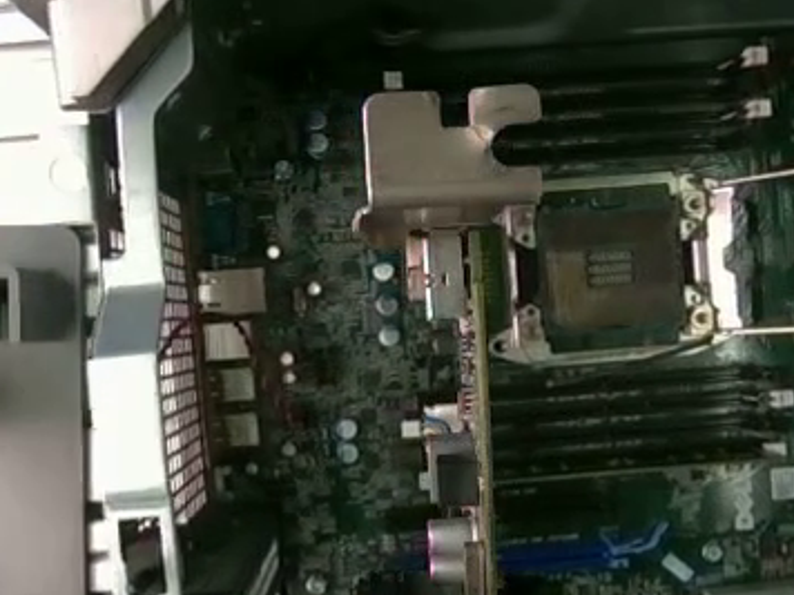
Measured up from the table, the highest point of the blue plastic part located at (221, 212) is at 3 centimeters.
